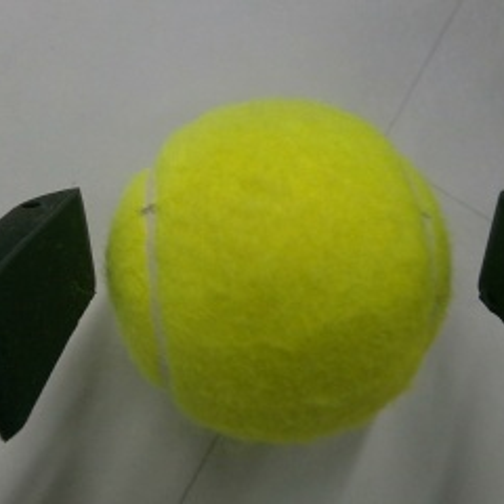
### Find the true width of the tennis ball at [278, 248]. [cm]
5.5

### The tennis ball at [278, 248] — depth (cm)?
6.3

